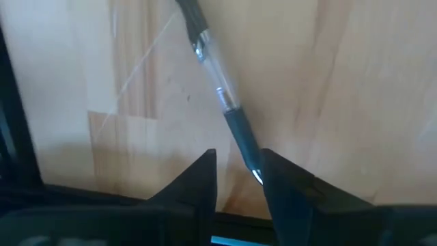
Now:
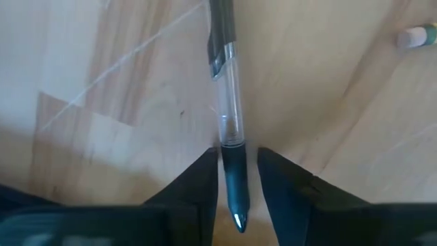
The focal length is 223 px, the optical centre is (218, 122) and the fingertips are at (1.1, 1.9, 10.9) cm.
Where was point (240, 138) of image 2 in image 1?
[236, 104]
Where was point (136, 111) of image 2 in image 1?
[155, 106]
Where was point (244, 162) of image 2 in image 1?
[248, 126]
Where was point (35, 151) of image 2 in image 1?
[95, 157]
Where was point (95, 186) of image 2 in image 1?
[142, 175]
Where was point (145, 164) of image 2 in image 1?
[173, 148]
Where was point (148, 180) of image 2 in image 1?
[178, 159]
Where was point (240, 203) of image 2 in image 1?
[254, 161]
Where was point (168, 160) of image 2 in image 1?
[190, 141]
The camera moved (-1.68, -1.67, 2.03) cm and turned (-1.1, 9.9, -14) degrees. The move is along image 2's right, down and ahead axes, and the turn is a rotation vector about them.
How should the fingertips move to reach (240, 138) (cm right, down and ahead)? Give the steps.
Match in image 1: (236, 104)
Lens distortion: small
Corrected for the turn = (236, 104) rotated by (1.1, -9.9, 14) degrees = (202, 100)
Parallax in x = 202 − 240 = -38 px
Pixels from centre = 202 − 218 = -16 px
Depth = (focal length × move right − pixels from centre × move ahead) ÷ parallax = (223 × (-1.68) − (-16) × 2.03) ÷ (-38) = (-374.64 − (-32.48)) ÷ (-38) = -342.16 ÷ (-38) = 9.0 cm
Right of the camera = (x − centre x) × depth ÷ focal length = (240 − 218) × 9.0 ÷ 223 = 0.9 cm
Down from the camera = (y − centre y) × depth ÷ focal length = (138 − 122) × 9.0 ÷ 223 = 0.6 cm
Offset = (right, down, depth) − fingertips = (0.9, 0.6, 9.0) − (1.1, 1.9, 10.9) = (-0.2, -1.3, -1.9) cm
Between the fingers? maybe
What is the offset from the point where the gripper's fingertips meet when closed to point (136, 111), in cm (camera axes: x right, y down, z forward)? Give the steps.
Match in image 1: (155, 106)
Lens distortion: small
Corrected for the turn = (155, 106) rotated by (1.1, -9.9, 14) degrees = (118, 80)
Parallax in y = 80 − 111 = -31 px
Pixels from centre = 80 − 122 = -42 px
Depth = (focal length × move down − pixels from centre × move ahead) ÷ parallax = (223 × (-1.67) − (-42) × 2.03) ÷ (-31) = (-372.41 − (-85.26)) ÷ (-31) = -287.15 ÷ (-31) = 9.3 cm
Right of the camera = (x − centre x) × depth ÷ focal length = (136 − 218) × 9.3 ÷ 223 = -3.4 cm
Down from the camera = (y − centre y) × depth ÷ focal length = (111 − 122) × 9.3 ÷ 223 = -0.5 cm
Offset = (right, down, depth) − fingertips = (-3.4, -0.5, 9.3) − (1.1, 1.9, 10.9) = (-4.5, -2.4, -1.6) cm
Between the fingers? no
